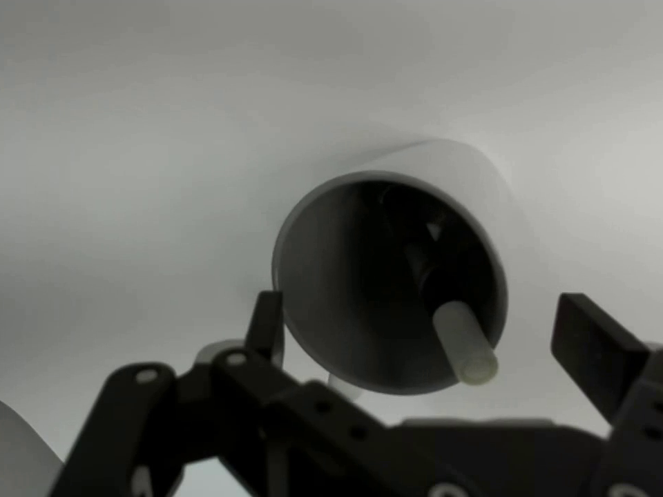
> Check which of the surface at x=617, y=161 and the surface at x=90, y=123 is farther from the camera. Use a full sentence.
Between the surface at x=617, y=161 and the surface at x=90, y=123, the greater distance from the camera belongs to the surface at x=90, y=123.
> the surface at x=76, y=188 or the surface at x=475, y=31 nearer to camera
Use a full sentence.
In the depth comparison of the surface at x=76, y=188 and the surface at x=475, y=31, the closer one is the surface at x=475, y=31.
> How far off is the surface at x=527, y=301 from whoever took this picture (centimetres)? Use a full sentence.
The surface at x=527, y=301 sits 30.1 cm from the camera.
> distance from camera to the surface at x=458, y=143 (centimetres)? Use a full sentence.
The surface at x=458, y=143 sits 27.8 cm from the camera.
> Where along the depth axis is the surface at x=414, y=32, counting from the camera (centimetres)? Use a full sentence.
Measured from the camera, the surface at x=414, y=32 is 26.9 cm away.
